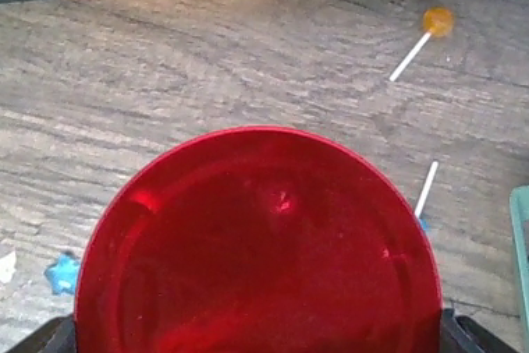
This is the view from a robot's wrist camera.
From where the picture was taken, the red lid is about 90 mm away.
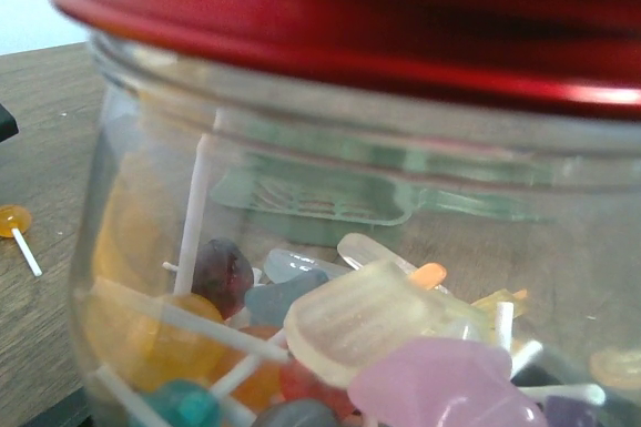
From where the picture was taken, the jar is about 235 mm away.
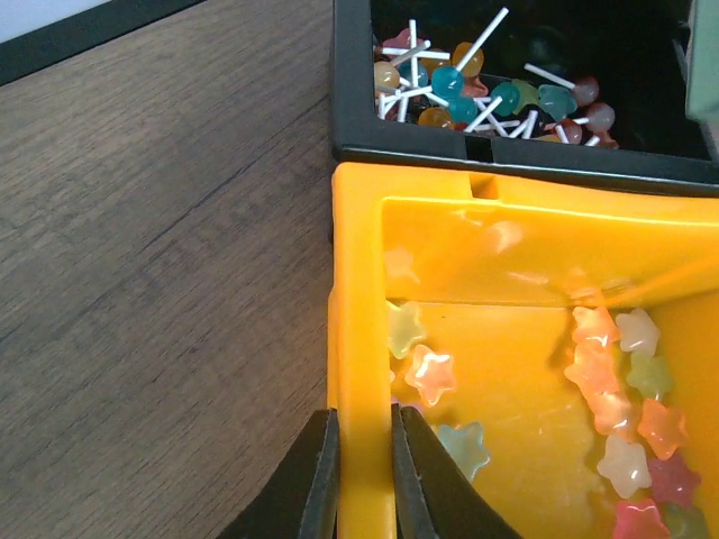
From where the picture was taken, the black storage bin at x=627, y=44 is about 193 mm away.
